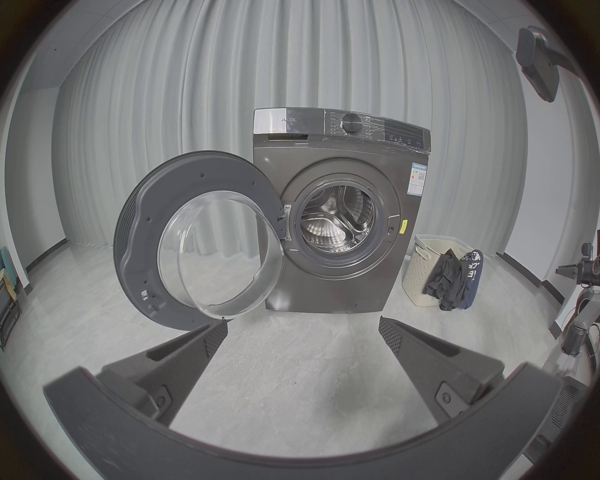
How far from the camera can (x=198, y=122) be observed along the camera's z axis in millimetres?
809

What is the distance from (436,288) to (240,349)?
3.035 feet

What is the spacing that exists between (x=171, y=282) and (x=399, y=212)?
689 mm

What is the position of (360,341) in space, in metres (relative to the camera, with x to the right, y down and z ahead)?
(0.262, 0.442, 0.615)

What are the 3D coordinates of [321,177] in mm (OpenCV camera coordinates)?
(66, -194, 490)

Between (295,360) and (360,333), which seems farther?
(360,333)

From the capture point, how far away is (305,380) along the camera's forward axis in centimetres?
47.0

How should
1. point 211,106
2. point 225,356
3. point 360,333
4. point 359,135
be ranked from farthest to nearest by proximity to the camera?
point 211,106, point 360,333, point 225,356, point 359,135

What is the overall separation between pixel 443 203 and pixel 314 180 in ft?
4.060

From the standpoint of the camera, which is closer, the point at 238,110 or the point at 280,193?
the point at 280,193

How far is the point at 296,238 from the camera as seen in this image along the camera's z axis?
581 mm

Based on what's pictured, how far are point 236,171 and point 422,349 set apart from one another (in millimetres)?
393

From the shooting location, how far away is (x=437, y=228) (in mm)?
1117

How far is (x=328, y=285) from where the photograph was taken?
0.661 m

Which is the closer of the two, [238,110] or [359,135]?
[359,135]

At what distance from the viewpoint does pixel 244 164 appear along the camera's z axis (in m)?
0.338

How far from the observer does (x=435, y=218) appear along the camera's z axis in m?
1.106

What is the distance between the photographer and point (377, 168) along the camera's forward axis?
17.98 inches

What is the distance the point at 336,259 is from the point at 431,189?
1010mm

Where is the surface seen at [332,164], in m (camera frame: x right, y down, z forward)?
(0.101, -0.232, 0.467)

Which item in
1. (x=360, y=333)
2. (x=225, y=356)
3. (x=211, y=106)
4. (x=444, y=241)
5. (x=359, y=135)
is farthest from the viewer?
(x=444, y=241)

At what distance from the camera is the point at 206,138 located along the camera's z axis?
856mm

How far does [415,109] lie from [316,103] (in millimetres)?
693
